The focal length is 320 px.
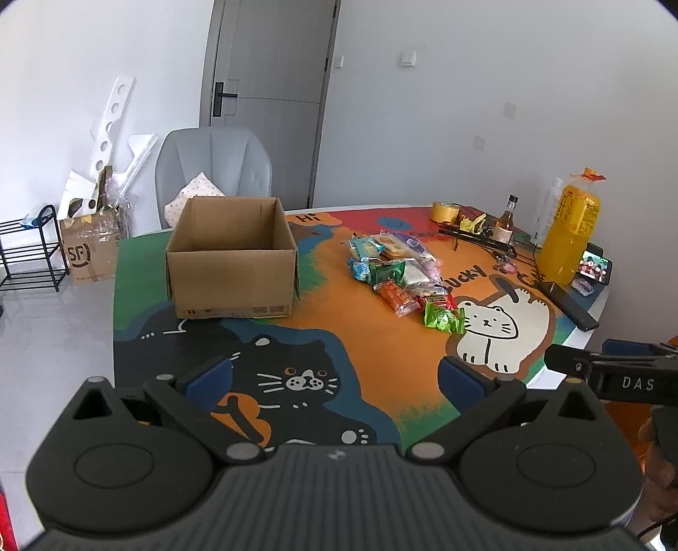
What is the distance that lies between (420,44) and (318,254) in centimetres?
136.3

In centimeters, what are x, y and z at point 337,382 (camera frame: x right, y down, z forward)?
(0.1, 10.7, 33.3)

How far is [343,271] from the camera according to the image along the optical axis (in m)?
0.543

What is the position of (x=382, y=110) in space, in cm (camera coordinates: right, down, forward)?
(25.9, -96.3, 155.1)

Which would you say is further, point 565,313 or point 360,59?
point 360,59

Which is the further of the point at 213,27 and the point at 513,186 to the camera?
the point at 213,27

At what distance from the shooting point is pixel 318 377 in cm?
33.5

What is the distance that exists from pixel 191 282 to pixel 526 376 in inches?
17.83

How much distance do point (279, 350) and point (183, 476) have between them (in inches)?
12.60

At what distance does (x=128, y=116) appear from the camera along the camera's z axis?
1.397 metres

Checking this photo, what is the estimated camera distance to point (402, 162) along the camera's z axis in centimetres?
151.4

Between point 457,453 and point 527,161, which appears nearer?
point 457,453

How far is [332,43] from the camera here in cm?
178.6

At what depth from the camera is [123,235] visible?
60.67 inches

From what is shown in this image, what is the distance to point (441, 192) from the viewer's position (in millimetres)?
1339

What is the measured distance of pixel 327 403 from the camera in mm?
306

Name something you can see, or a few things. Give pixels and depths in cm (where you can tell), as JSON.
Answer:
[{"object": "black shoe rack", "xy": [30, 250]}, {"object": "grey chair", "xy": [213, 169], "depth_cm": 114.8}]

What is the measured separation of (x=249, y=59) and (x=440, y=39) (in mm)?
1203
